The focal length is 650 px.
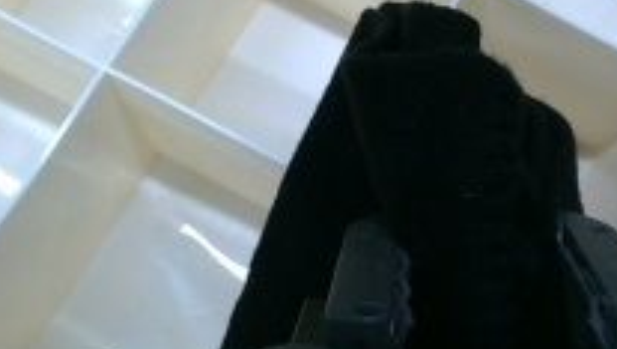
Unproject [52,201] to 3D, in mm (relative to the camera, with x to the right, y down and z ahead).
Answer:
(-54, 6, 151)

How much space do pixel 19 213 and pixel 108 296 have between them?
0.147 ft

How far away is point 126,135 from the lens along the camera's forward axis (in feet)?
0.55

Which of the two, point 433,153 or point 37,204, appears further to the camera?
point 37,204

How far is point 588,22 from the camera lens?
7.88 inches

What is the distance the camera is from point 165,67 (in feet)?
0.56

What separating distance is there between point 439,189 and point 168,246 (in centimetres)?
11.1

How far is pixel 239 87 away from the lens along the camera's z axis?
19.6cm

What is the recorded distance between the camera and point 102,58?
200mm

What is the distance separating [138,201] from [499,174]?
12.3cm

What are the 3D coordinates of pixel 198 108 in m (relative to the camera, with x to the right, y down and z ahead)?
(-0.030, -0.018, 0.194)

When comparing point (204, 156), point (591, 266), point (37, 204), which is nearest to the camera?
point (591, 266)

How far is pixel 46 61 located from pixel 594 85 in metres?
0.13

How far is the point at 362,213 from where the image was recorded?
0.10 meters

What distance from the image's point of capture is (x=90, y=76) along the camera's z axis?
6.01 inches

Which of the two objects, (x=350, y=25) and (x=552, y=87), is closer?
(x=552, y=87)

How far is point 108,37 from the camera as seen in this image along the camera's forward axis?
20.2 centimetres

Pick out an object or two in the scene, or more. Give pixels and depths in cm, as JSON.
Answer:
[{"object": "folded black cloth", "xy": [448, 165], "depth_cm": 8.6}]
